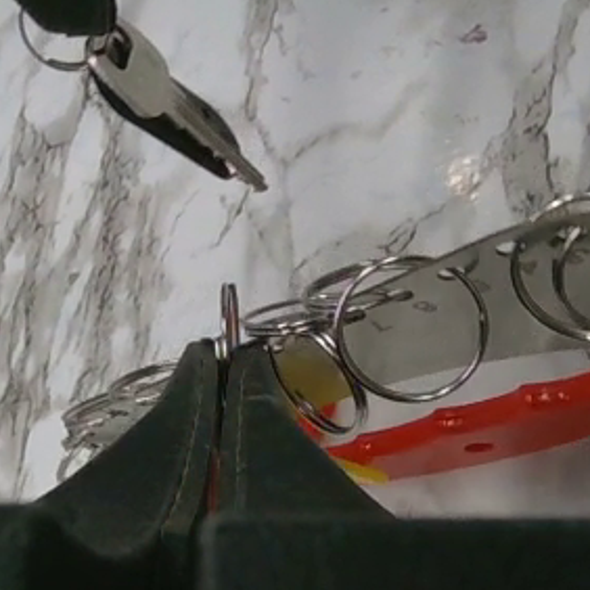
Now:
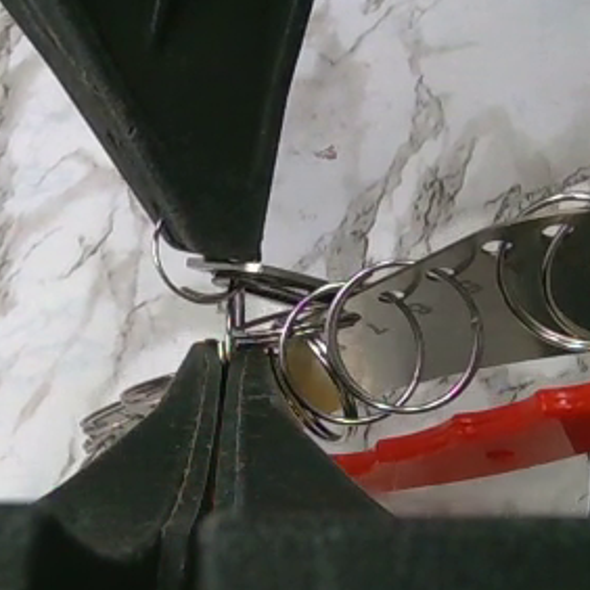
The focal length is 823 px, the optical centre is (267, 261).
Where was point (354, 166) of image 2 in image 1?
[511, 44]
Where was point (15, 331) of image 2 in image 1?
[180, 315]
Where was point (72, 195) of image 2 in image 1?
hidden
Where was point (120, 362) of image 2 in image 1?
hidden
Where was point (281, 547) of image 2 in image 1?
on the gripper
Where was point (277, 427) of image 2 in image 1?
on the gripper
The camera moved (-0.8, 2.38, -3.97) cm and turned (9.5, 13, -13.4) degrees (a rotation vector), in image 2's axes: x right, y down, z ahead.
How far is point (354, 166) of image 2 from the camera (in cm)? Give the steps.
Match in image 1: (511, 44)
Lens distortion: small
Without the rotation = (511, 44) rotated by (-9.5, -13, 13.4) degrees = (340, 227)
Shift in y = 227 − 166 = 61 px
Pixels from centre = 227 − 261 = -34 px
Depth = (focal length × move down − pixels from centre × move ahead) / shift = (823 × 2.38 − (-34) × (-3.97)) / 61 = (1958.74 − 134.98) / 61 = 1823.76 / 61 = 29.9 cm
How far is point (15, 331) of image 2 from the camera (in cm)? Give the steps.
Match in image 1: (180, 315)
Lens distortion: small
Without the rotation = (180, 315) rotated by (-9.5, -13, 13.4) degrees = (-48, 414)
Shift in y = 414 − 331 = 83 px
Pixels from centre = 414 − 261 = 153 px
Depth = (focal length × move down − pixels from centre × move ahead) / shift = (823 × 2.38 − 153 × (-3.97)) / 83 = (1958.74 − (-607.41)) / 83 = 2566.15 / 83 = 30.9 cm
